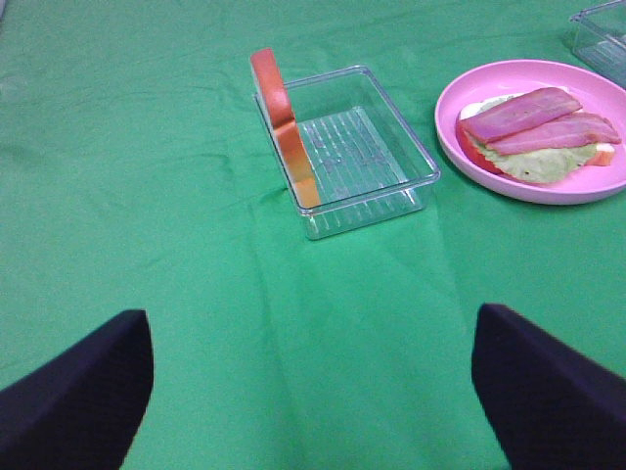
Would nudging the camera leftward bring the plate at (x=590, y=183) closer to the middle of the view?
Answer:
no
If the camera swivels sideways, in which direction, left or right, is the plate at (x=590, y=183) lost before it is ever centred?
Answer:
left
